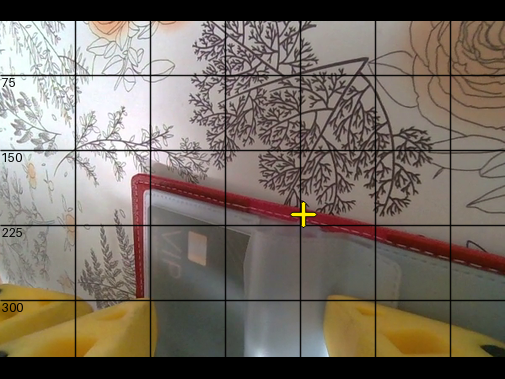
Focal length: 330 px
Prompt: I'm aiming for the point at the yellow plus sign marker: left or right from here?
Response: right

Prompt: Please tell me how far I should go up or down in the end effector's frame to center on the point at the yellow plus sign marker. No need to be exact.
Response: 0.02 m up

